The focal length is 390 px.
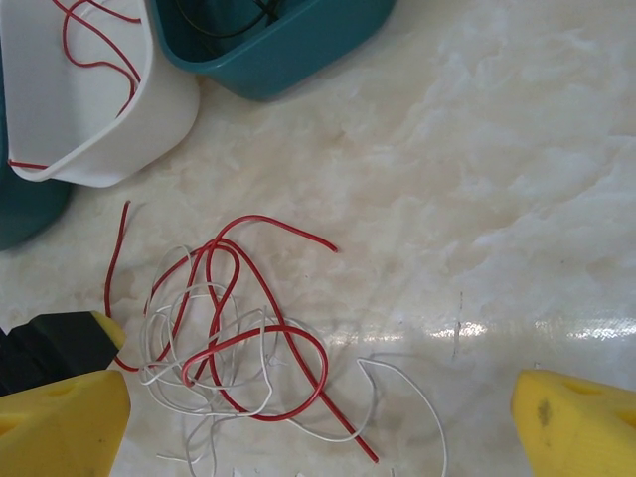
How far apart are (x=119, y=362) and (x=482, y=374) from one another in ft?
0.878

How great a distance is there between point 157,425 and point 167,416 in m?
0.012

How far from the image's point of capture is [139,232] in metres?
0.329

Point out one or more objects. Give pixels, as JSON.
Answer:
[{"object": "cables", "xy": [238, 348]}]

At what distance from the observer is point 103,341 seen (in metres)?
0.267

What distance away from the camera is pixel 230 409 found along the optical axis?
0.264 meters

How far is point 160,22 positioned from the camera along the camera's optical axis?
0.258 m

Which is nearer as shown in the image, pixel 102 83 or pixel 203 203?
pixel 203 203

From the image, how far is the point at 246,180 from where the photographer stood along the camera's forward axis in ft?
0.952

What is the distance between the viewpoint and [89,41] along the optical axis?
0.396 meters

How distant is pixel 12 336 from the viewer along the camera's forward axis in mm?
233

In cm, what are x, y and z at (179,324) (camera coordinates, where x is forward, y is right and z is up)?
(29.3, -10.4, -6.1)

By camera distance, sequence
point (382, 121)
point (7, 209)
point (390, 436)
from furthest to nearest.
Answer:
1. point (7, 209)
2. point (382, 121)
3. point (390, 436)

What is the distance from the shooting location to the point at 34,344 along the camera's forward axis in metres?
0.236

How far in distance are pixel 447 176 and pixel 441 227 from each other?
30mm

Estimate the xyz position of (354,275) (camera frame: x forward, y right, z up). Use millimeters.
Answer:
(243, 22, -20)

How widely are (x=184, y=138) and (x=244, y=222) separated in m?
0.100

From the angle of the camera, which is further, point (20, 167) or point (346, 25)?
point (20, 167)
